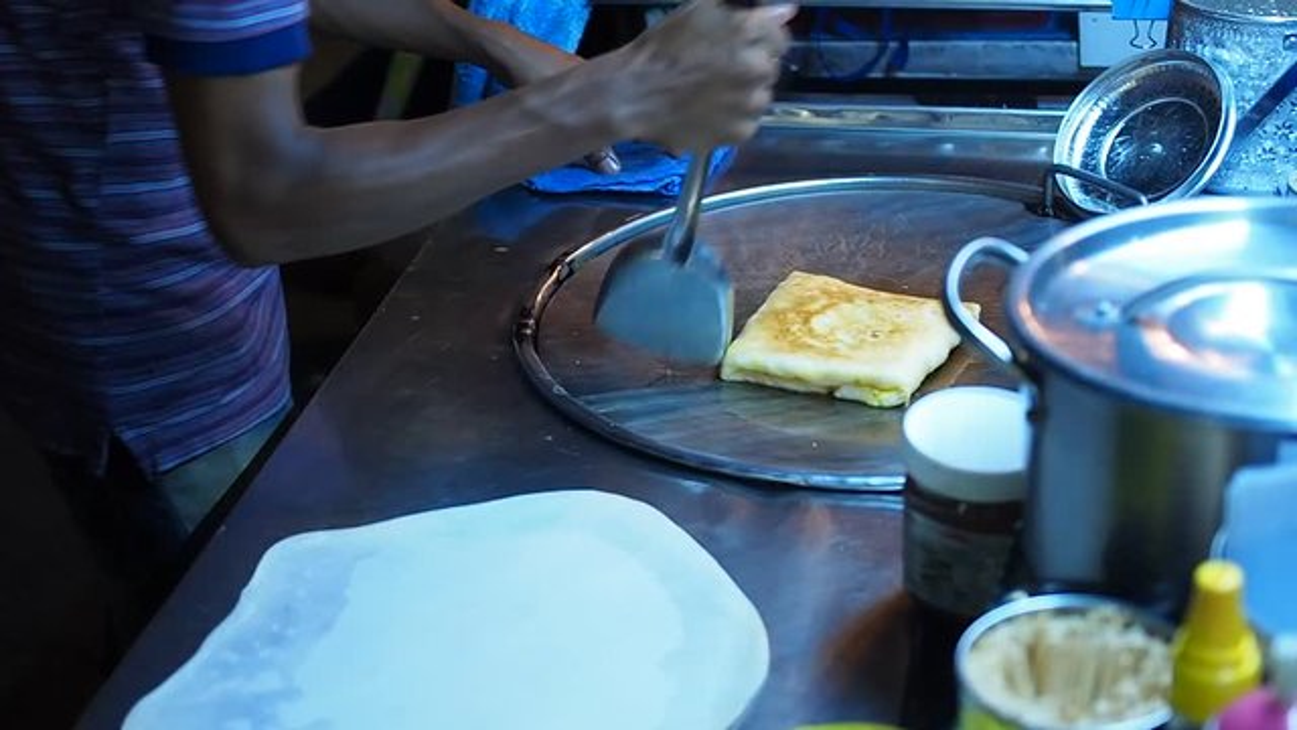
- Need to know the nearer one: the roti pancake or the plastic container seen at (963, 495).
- The plastic container.
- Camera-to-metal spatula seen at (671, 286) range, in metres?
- 1.53 meters.
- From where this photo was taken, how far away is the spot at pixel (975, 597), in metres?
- 1.29 meters.
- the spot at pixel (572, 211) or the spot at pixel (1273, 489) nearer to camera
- The spot at pixel (1273, 489).
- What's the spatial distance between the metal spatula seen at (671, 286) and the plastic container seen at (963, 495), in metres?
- 0.33 meters.
